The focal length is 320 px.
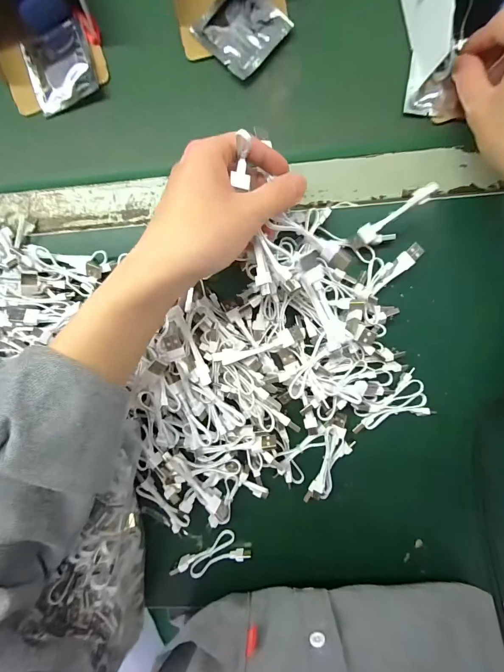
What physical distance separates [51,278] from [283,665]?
0.359 metres

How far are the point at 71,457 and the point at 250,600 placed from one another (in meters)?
0.230

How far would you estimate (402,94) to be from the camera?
281mm

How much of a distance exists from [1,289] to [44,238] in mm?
68

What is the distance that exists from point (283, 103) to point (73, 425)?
311mm

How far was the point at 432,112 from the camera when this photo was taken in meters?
0.279

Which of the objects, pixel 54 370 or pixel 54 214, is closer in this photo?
pixel 54 370

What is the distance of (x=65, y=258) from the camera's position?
29.8cm

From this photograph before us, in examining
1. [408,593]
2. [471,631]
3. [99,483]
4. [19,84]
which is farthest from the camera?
[19,84]

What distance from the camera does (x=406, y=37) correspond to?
27.6 centimetres

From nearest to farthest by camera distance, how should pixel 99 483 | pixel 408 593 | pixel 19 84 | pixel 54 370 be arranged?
pixel 54 370 < pixel 99 483 < pixel 408 593 < pixel 19 84

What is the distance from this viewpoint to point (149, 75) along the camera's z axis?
296mm

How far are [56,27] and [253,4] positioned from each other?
181 mm

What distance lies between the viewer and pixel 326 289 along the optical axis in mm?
280

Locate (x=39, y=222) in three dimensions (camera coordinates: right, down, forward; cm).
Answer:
(-20.7, -11.0, 31.2)

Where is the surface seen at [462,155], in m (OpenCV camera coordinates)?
(0.183, -0.157, 0.279)

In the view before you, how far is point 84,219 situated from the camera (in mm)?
310

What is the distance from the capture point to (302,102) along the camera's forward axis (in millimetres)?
288

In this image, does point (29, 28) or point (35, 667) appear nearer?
point (35, 667)

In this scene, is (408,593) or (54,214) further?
(54,214)

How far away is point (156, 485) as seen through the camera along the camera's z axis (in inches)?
12.68

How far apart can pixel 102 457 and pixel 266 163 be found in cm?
23.6

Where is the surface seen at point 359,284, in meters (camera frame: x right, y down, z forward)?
(0.095, -0.045, 0.282)
